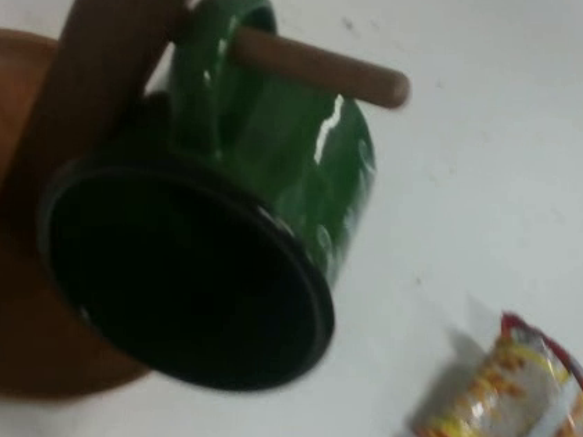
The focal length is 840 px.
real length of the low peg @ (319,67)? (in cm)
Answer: Maybe 4.7 cm.
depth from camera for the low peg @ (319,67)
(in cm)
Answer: Around 20.9 cm.
